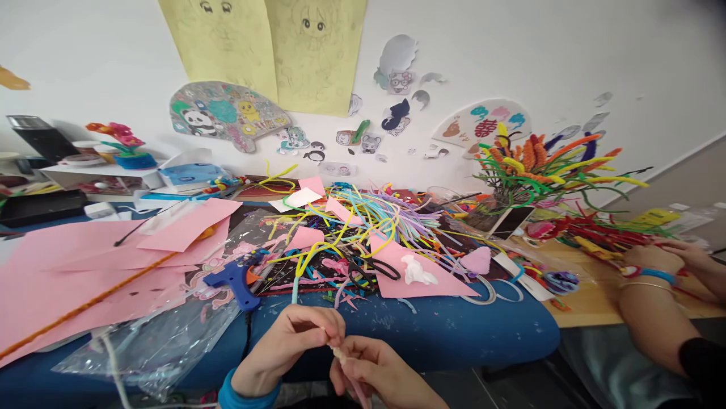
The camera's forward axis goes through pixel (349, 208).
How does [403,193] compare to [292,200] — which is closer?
[292,200]

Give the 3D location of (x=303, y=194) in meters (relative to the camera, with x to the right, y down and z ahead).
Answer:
(-0.144, -0.060, 0.563)

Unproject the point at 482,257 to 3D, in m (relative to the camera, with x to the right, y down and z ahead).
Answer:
(0.286, 0.138, 0.385)

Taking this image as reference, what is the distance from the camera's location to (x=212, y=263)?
1.073 feet

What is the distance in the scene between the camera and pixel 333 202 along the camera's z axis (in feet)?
1.622

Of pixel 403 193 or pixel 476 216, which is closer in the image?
pixel 476 216

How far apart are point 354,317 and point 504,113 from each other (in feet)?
2.696

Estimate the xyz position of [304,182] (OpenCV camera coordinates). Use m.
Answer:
(-0.150, -0.116, 0.594)

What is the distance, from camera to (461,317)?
12.17 inches

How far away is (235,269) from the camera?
0.301 metres

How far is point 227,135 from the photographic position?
0.543 metres

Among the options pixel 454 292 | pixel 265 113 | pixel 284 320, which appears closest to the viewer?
pixel 284 320

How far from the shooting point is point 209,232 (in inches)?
15.41

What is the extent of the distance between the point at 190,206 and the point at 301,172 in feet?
1.172

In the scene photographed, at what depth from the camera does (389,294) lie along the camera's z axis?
1.042 ft

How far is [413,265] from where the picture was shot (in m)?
0.341

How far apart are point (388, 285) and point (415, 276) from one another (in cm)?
5.5

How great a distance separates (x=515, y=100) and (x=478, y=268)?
25.34 inches

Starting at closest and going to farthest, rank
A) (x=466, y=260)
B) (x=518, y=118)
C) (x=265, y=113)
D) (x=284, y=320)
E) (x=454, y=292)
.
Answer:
(x=284, y=320) → (x=454, y=292) → (x=466, y=260) → (x=265, y=113) → (x=518, y=118)

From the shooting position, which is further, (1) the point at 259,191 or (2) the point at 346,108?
(1) the point at 259,191

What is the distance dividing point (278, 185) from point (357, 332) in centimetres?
57.0

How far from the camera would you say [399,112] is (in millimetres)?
533

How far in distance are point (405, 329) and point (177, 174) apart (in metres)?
0.716
